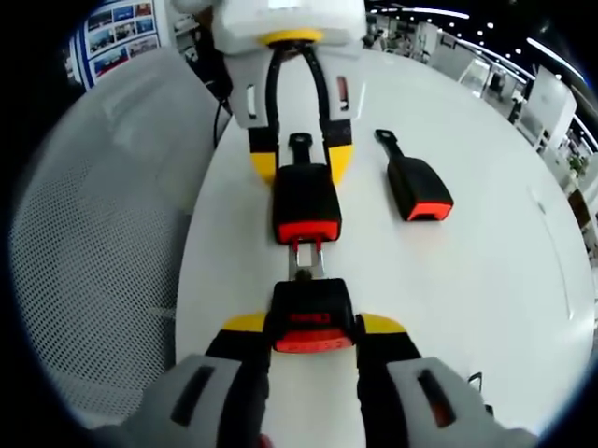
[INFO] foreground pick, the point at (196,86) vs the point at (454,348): The point at (454,348)
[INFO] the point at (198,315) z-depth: 13 cm
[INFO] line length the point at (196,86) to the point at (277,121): 22 cm
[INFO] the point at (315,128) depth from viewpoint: 26 cm
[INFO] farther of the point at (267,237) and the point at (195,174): The point at (195,174)
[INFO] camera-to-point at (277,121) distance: 14 cm
